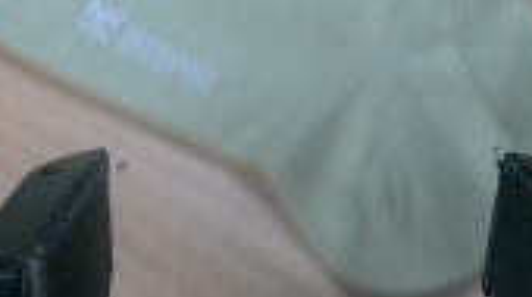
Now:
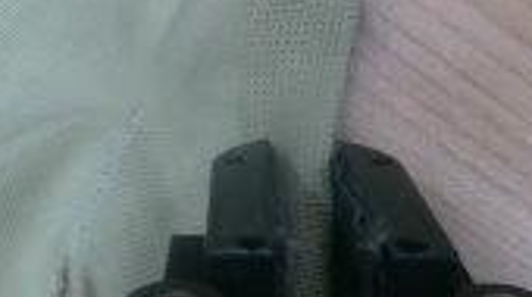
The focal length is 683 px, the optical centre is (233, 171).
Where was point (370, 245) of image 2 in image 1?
on the gripper
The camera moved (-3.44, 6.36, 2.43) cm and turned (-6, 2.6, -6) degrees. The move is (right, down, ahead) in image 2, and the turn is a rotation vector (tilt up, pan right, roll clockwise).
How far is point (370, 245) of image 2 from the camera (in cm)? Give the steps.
Same point in image 1: it moves with the camera, so can't triangulate
Estimated depth ≈ 7.8 cm
